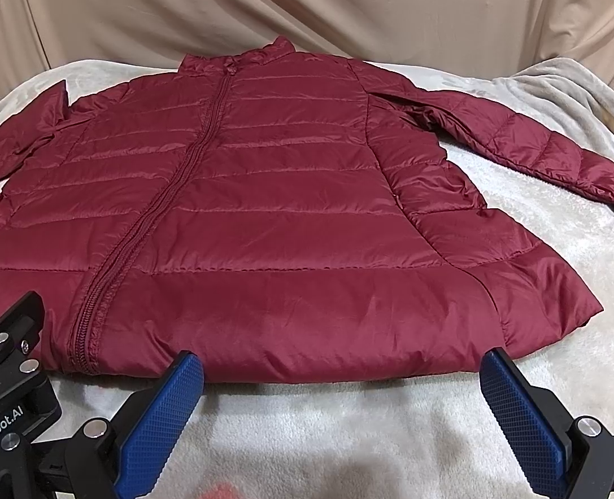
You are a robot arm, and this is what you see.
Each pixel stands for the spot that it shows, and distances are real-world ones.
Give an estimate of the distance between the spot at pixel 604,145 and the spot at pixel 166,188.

24 inches

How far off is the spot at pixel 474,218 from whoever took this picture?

7 inches

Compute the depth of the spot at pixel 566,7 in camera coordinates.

16 inches

